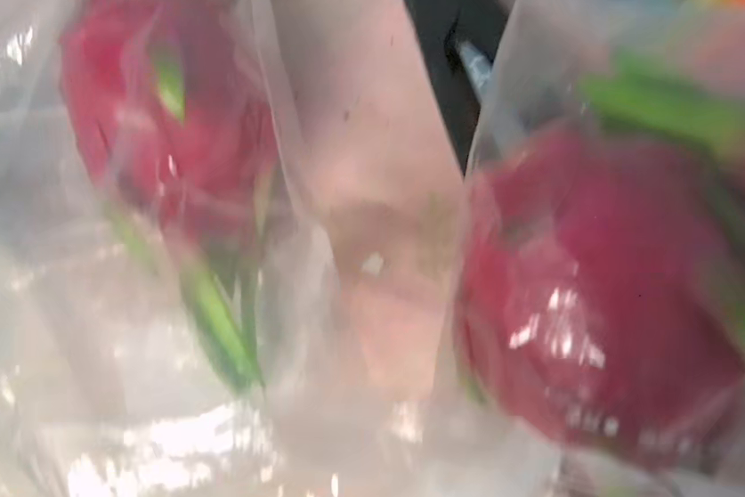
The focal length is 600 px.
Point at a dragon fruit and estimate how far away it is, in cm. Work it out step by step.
Position in the image: (611, 329)
Opposite edges: (584, 445), (640, 138)
Size in the image = √((640 − 584)² + (445 − 138)²) = 312 px
Real size ≈ 8.7 cm
Distance = focal length × real size ÷ size in the image = 600 × 8.7 ÷ 312 = 16.7 cm
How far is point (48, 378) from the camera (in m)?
0.342
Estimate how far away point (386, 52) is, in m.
0.304
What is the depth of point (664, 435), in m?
0.164
